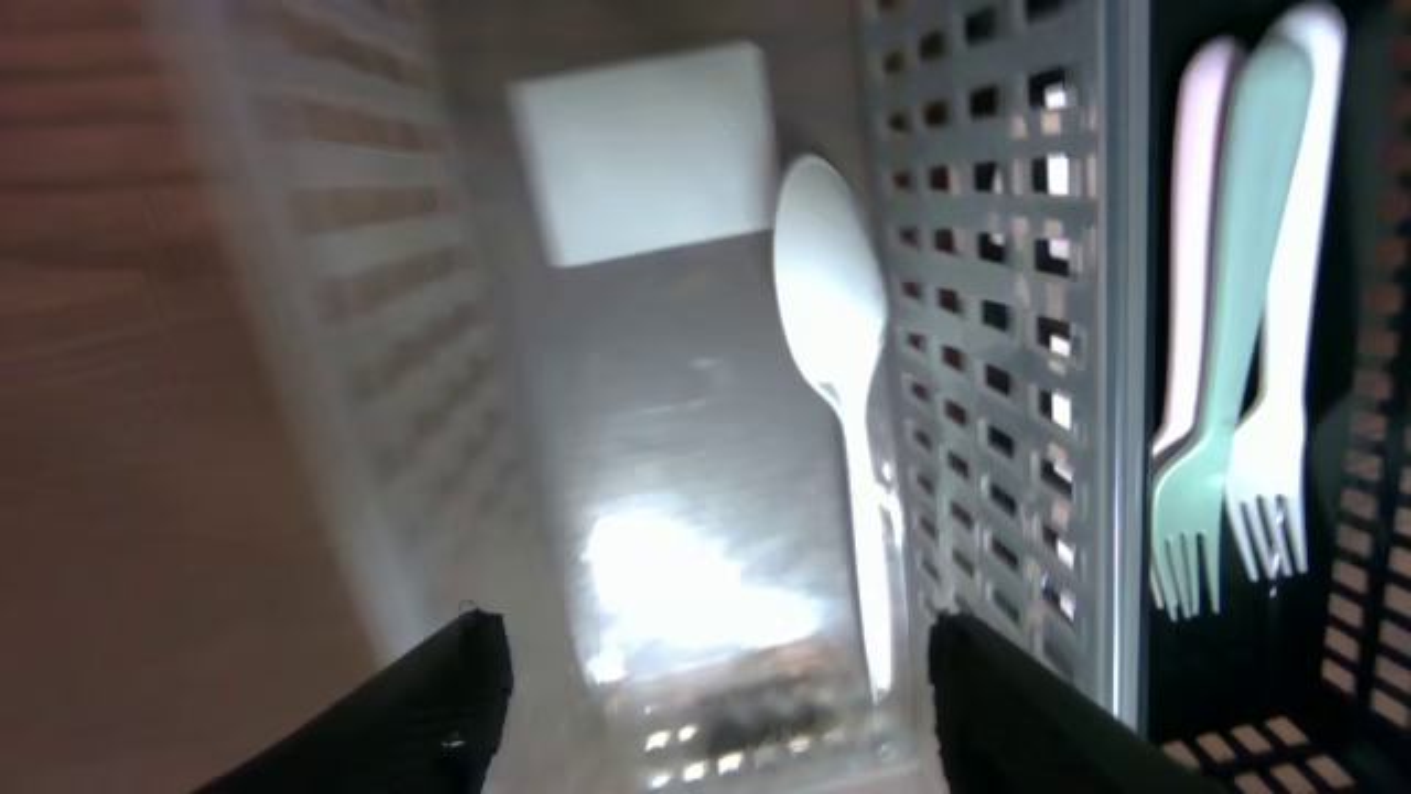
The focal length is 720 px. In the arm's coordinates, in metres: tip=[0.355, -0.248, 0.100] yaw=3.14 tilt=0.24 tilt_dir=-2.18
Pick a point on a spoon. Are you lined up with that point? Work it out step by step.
Spoon: pixel (830, 287)
Going straight down, the gripper lands at: (654, 416)
Gap right in the picture: about 0.048 m
Gap up in the picture: about 0.036 m
Picture right, in the arm's axes = (cos(yaw), sin(yaw)) = (cos(3.14), sin(3.14)) = (-1.000, 0.002)
Picture up, in the arm's axes = (-sin(yaw), cos(yaw)) = (-0.002, -1.000)
Move = gap right * picture right + gap up * picture up = 0.048 * (-1.000, 0.002) + 0.036 * (-0.002, -1.000) = (-0.048, -0.036) m
New position = tip + move = (0.355, -0.248) + (-0.048, -0.036) = (0.307, -0.284) m
Distance to move = sqrt((-0.048)^2 + (-0.036)^2) = 0.060 m
Lined up (within 0.02 m)? 0.060 >= 0.02, so no
